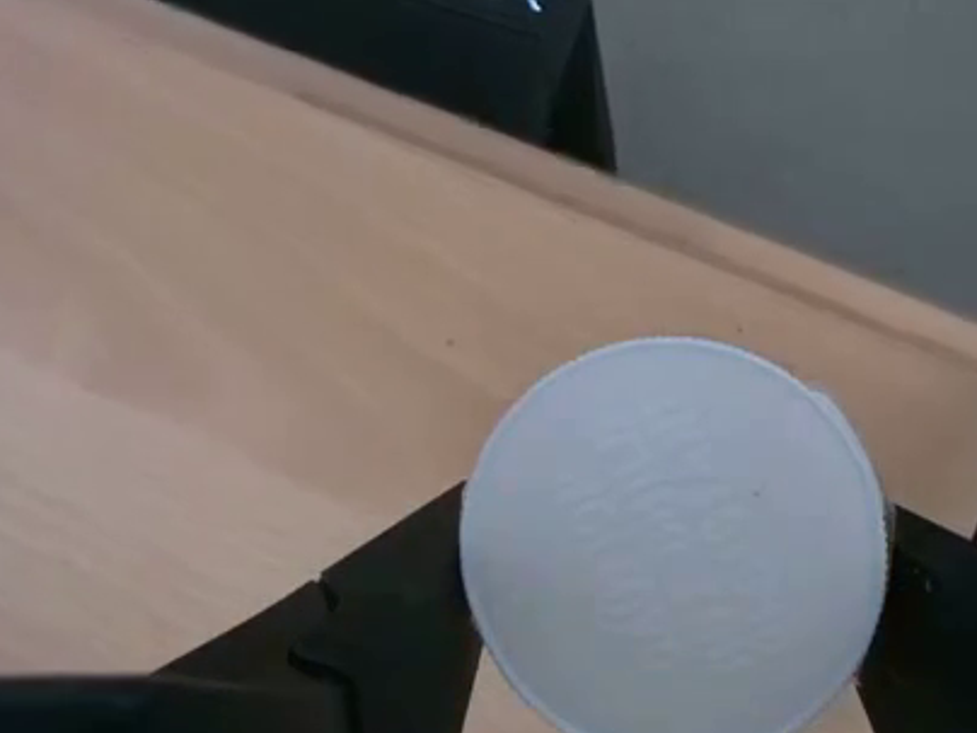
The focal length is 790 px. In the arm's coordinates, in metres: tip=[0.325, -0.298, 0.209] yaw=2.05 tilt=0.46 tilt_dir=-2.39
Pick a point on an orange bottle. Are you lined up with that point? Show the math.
Orange bottle: at (673, 550)
Spot straight below the gripper: (666, 511)
Gap right in the image ≈ 0.002 m
Gap up in the image ≈ -0.002 m
Image right, in the arm's axes = (cos(yaw), sin(yaw)) = (cos(2.05), sin(2.05)) = (-0.461, 0.887)
Image up, in the arm's axes = (-sin(yaw), cos(yaw)) = (-0.887, -0.461)
Move = gap right · image right + gap up · image up = 0.002 · (-0.461, 0.887) + (-0.002) · (-0.887, -0.461) = (0.001, 0.003) m
Goal = tip + move = (0.325, -0.298) + (0.001, 0.003) = (0.326, -0.295) m
Length of the move = √(0.001² + 0.003²) = 0.003 m
Lined up (within 0.02 m)? 0.003 < 0.02, so yes
